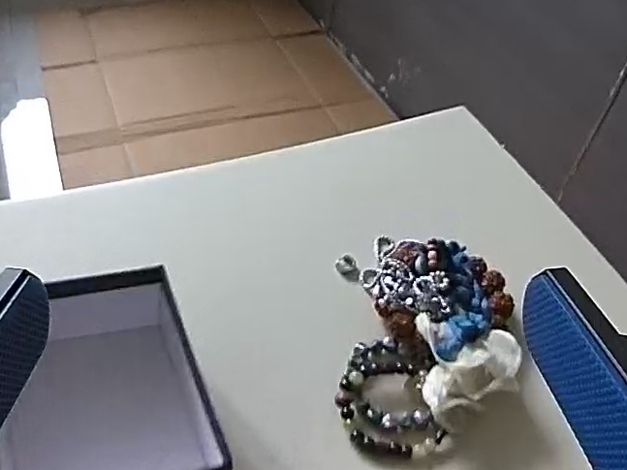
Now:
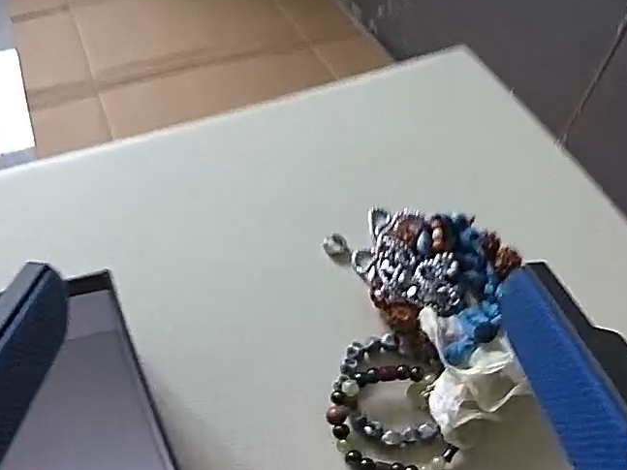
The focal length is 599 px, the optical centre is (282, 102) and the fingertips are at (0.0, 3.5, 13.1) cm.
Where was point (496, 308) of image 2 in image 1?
[482, 317]
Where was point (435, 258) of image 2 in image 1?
[430, 274]
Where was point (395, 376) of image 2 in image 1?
[394, 370]
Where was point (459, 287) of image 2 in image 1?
[450, 299]
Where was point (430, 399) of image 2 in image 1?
[423, 390]
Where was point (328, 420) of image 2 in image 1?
[336, 403]
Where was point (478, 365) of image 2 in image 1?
[463, 360]
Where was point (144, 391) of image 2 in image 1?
[187, 360]
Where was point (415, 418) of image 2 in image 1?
[410, 407]
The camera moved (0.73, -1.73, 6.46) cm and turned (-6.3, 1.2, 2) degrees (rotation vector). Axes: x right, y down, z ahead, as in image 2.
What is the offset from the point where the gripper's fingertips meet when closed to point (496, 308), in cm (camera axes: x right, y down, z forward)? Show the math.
In image 1: (482, 317)
Lens distortion: noticeable, but triangulation still works here
With the camera's turn undone = (482, 317) rotated by (6.3, -1.2, -2) degrees = (468, 238)
Parallax in y = 238 - 308 = -70 px
Pixels from centre = 238 - 102 = 136 px
Depth = (focal length * move down - pixels from centre * move ahead) / parallax = (599 * (-1.73) - 136 * 6.46) / (-70) = (-1036.27 - 878.56) / (-70) = -1914.83 / (-70) = 27.4 cm
Right of the camera: about 10.8 cm
Down from the camera: about 10.4 cm
From the fingertips = (right, down, depth) - fingertips = (10.8, 10.4, 27.4) - (0.0, 3.5, 13.1) = (10.8, 6.9, 14.3) cm
Is that point where the fingertips would close? no
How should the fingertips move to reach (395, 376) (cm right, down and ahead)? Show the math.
In image 1: (394, 370)
Lens distortion: noticeable, but triangulation still works here
With the camera's turn undone = (394, 370) rotated by (6.3, -1.2, -2) degrees = (384, 290)
Parallax in y = 290 - 376 = -86 px
Pixels from centre = 290 - 102 = 188 px
Depth = (focal length * move down - pixels from centre * move ahead) / parallax = (599 * (-1.73) - 188 * 6.46) / (-86) = (-1036.27 - 1214.48) / (-86) = -2250.75 / (-86) = 26.2 cm
Right of the camera: about 5.5 cm
Down from the camera: about 13.1 cm
From the fingertips = (right, down, depth) - fingertips = (5.5, 13.1, 26.2) - (0.0, 3.5, 13.1) = (5.5, 9.6, 13.1) cm
Is that point where the fingertips would close? no
